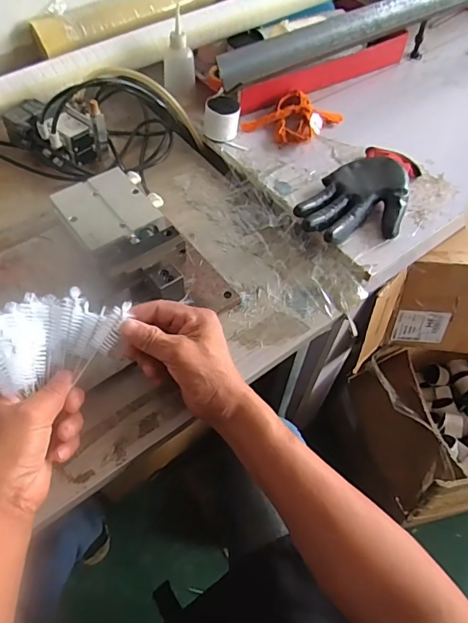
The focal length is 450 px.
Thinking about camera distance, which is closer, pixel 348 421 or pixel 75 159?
pixel 75 159

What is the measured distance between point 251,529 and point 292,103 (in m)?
0.611

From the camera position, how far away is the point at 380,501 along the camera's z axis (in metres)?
0.976

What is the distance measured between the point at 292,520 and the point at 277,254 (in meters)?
0.320

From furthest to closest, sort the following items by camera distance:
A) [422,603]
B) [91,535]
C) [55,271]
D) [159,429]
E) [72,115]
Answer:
[91,535], [72,115], [55,271], [159,429], [422,603]

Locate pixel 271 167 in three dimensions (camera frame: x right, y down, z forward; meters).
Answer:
(0.054, -0.207, 0.652)

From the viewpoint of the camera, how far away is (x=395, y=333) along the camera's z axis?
85.2cm

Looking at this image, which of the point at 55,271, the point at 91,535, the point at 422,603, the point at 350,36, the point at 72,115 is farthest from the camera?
the point at 91,535

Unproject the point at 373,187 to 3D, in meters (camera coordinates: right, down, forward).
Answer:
(0.181, -0.162, 0.590)

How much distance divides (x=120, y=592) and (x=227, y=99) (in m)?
1.024

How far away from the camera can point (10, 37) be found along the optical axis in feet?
2.267

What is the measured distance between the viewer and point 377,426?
37.51 inches

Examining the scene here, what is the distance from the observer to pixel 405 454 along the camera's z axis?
88.5 cm

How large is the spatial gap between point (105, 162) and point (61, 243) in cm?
18.5

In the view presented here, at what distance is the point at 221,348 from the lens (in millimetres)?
425

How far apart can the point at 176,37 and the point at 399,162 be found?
1.208 ft

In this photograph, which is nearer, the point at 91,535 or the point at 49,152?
the point at 49,152

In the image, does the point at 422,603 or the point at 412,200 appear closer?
the point at 422,603

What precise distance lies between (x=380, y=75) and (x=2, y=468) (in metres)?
0.868

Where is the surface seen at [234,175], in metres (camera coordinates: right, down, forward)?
(0.000, -0.196, 0.653)

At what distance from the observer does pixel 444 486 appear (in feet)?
2.519

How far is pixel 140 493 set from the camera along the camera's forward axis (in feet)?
3.511

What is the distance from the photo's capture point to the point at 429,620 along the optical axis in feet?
1.033
